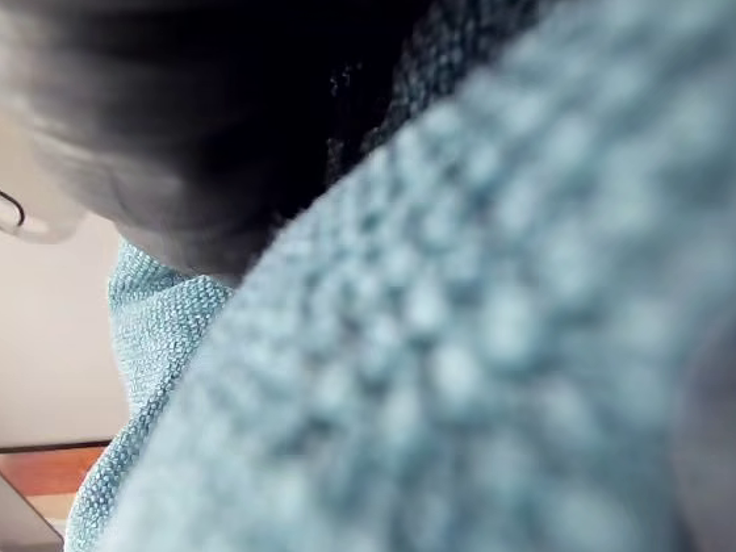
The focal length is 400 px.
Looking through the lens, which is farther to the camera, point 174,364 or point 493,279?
point 174,364

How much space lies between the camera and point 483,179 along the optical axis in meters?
0.061

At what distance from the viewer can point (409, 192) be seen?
67 millimetres

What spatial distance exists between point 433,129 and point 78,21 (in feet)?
0.122

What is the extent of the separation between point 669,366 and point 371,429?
0.038 metres

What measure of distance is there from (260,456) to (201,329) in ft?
0.102

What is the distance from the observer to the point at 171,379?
0.079 metres

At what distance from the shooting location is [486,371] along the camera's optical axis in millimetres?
54

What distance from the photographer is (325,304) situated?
6.8 centimetres

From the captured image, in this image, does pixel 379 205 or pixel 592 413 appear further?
pixel 379 205

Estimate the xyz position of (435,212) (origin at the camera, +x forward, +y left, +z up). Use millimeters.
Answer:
(63, -11, 10)

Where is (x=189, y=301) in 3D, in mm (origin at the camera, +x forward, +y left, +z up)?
(84, 38, -6)

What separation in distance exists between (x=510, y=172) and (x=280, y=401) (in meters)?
0.050

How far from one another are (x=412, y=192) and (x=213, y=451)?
0.054m

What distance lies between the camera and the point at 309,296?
69mm

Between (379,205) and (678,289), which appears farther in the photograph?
(379,205)

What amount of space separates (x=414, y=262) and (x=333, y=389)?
24mm

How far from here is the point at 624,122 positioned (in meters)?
0.052

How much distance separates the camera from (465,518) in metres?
0.049

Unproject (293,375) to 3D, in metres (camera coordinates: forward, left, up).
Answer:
(0.065, 0.012, -0.016)

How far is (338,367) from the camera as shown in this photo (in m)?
0.062
